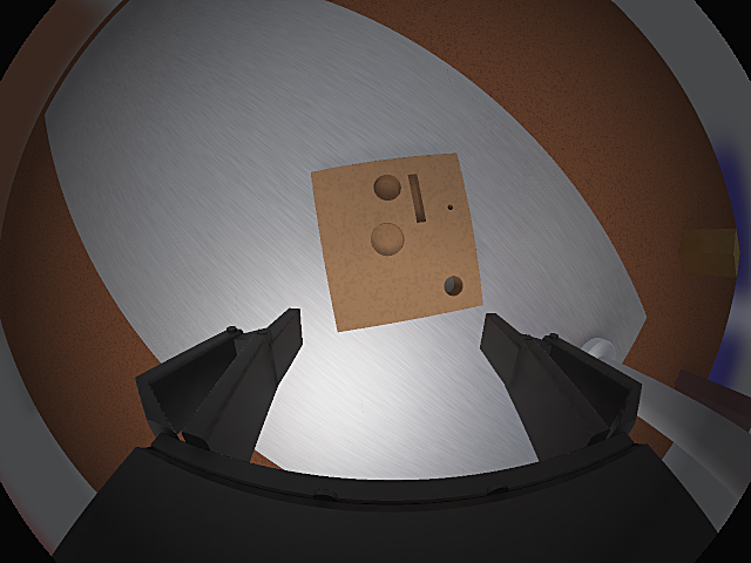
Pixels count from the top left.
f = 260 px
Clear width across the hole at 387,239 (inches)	1.2
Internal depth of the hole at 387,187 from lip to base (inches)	0.6
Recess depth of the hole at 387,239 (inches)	0.3
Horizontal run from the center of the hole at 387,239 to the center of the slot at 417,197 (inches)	1.9
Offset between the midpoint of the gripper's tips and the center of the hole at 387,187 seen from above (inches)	4.1
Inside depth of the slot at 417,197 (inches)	0.6
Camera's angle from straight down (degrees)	5
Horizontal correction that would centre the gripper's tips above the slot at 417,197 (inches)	3.9
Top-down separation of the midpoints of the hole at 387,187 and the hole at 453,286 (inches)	4.3
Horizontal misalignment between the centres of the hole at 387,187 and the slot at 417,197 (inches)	1.1
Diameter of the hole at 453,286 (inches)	0.8
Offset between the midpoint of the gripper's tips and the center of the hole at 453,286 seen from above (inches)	2.7
